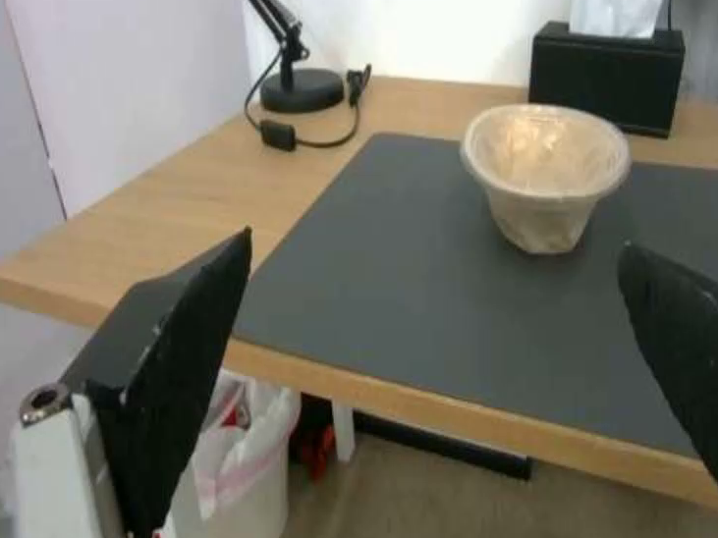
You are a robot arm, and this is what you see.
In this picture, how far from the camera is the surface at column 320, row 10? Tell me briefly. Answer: Looks like 97.4 centimeters.
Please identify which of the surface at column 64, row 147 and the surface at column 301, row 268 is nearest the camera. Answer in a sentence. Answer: The closer one is the surface at column 301, row 268.
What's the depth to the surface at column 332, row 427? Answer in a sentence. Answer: It's 128.5 centimeters away.
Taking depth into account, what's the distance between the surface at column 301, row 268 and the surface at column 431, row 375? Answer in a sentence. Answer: I get 16.6 centimeters.
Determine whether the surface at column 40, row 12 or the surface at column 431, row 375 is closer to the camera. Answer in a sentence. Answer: Pretty sure it's the surface at column 431, row 375.
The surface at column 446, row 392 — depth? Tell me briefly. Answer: Approximately 33.6 centimeters.
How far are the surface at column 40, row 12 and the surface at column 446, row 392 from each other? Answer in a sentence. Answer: They're about 91.9 centimeters apart.
